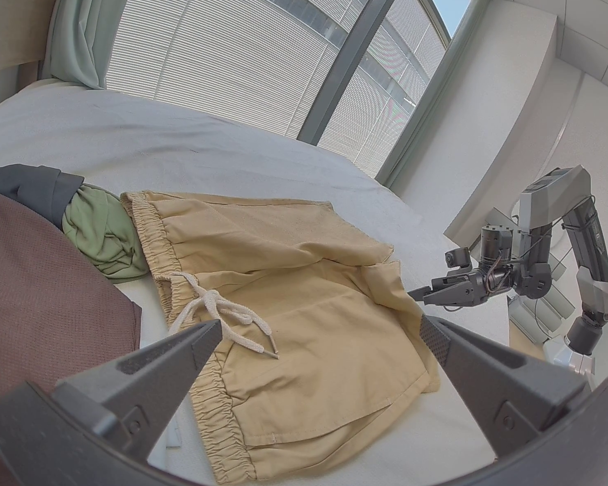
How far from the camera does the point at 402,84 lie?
1.40 m

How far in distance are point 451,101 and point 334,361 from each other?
228.7 cm

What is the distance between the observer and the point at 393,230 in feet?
2.18

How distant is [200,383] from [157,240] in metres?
0.14

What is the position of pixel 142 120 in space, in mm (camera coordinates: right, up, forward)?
(-488, 343, 476)

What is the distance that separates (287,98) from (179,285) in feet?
4.52

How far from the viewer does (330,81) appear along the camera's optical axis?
1.17 m

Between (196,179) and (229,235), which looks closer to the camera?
(229,235)

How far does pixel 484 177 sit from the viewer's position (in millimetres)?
1430

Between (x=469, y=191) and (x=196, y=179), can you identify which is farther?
(x=469, y=191)

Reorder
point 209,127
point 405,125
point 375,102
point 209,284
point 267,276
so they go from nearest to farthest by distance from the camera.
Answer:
point 209,284 → point 267,276 → point 209,127 → point 375,102 → point 405,125

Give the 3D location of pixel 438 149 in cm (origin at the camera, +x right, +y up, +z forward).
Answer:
(126.1, 85.2, 162.9)

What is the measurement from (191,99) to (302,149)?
0.68m

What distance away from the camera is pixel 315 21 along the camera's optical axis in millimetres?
854

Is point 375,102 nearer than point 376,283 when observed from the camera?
No

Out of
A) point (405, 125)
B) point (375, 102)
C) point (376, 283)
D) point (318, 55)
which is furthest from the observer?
point (405, 125)

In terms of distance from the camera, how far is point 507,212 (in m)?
1.71

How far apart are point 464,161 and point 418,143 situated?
47.4 centimetres

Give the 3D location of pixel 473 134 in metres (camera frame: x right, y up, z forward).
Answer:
(1.501, 0.928, 1.380)

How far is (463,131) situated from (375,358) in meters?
2.12

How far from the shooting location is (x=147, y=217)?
0.666 ft

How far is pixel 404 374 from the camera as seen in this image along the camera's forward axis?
24.1 centimetres

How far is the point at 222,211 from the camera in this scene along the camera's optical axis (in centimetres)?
27.7
